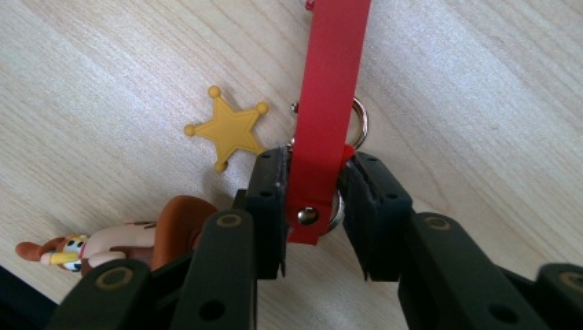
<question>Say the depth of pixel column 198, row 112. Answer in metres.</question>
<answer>0.106 metres from the camera.</answer>
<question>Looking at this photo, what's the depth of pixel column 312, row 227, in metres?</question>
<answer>The camera is 0.094 metres from pixel column 312, row 227.</answer>
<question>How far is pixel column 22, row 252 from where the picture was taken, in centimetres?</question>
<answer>Around 11.5 centimetres.</answer>
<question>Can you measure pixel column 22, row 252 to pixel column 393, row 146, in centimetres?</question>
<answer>Roughly 14.7 centimetres in a straight line.</answer>
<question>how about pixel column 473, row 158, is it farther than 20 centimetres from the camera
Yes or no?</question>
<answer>no</answer>
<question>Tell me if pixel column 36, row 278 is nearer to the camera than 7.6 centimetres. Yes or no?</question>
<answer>no</answer>
